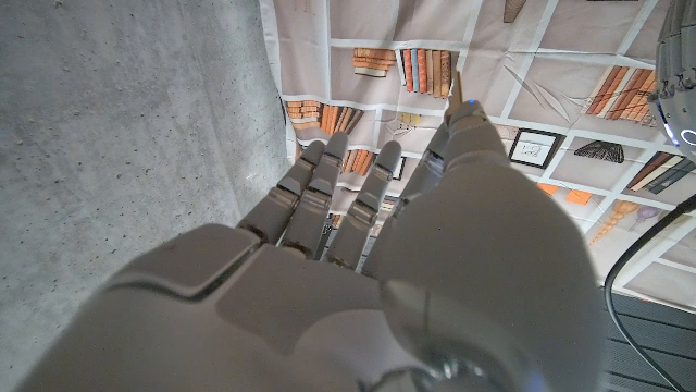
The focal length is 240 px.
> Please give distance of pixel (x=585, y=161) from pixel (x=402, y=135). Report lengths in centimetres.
Approximately 50.1 cm.
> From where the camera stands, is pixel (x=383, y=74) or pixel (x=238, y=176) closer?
Pixel (x=383, y=74).
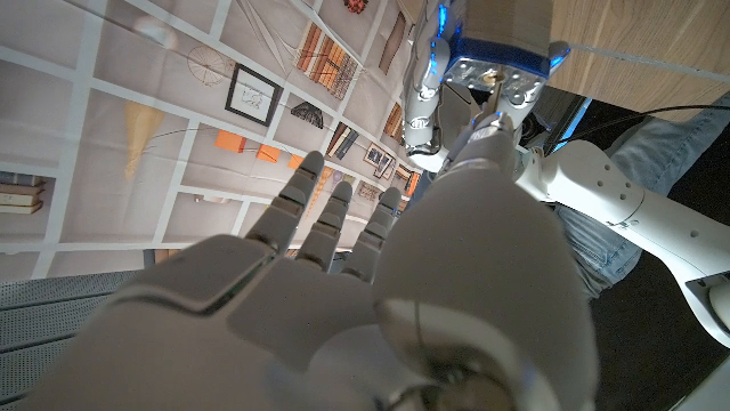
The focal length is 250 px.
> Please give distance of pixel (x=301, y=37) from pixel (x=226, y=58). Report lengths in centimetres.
Approximately 17.9 cm.
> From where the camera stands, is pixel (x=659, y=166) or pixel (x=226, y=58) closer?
Pixel (x=226, y=58).
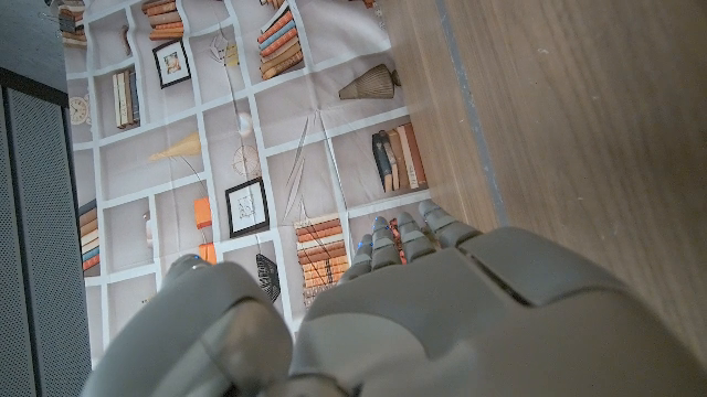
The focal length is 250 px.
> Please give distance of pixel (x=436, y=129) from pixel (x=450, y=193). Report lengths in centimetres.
Approximately 9.2 cm.
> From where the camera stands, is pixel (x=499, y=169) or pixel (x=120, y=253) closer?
Pixel (x=499, y=169).
